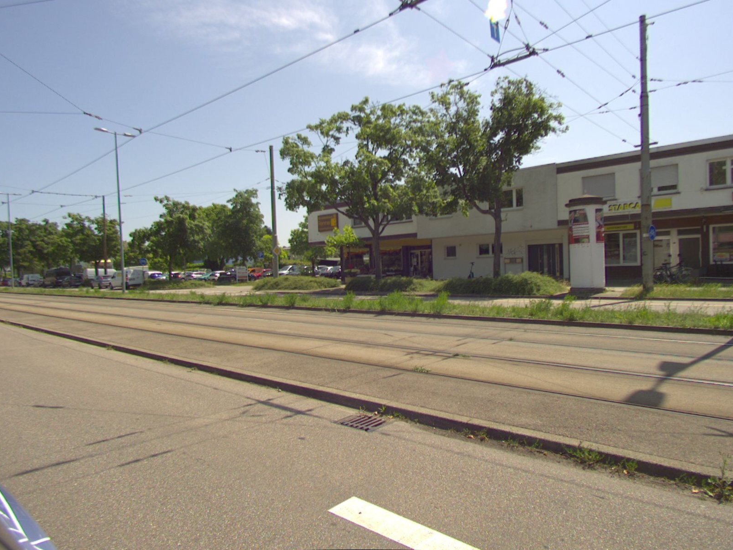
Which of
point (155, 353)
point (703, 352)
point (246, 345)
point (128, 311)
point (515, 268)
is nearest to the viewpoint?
point (703, 352)

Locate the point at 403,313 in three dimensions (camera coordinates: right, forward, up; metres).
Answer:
(1.07, 13.09, -1.07)

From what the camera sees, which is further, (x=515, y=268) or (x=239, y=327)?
(x=515, y=268)

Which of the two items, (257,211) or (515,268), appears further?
(257,211)

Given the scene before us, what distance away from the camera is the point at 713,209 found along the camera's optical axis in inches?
877

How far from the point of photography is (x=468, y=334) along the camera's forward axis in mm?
9712

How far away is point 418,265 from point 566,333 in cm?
3304

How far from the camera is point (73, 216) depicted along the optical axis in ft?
194

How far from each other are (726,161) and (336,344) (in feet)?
76.3

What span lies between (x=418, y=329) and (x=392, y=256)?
34068mm

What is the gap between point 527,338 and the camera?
8.85 m

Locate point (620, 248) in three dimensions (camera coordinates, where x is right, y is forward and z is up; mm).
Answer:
(17677, 31813, 1811)

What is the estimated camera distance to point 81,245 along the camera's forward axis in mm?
57761

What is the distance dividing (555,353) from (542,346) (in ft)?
2.13

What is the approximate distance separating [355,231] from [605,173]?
1892 cm

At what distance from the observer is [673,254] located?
84.7 ft

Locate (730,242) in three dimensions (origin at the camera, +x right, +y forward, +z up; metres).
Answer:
(21.71, 27.28, 1.86)

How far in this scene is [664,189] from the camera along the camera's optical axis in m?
28.1

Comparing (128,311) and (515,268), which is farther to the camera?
(515,268)

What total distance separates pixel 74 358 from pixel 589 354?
30.5 ft

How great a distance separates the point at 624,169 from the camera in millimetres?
24742

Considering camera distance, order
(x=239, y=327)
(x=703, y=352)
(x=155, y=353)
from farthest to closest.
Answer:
(x=239, y=327), (x=155, y=353), (x=703, y=352)

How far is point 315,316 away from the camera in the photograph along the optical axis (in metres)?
14.6
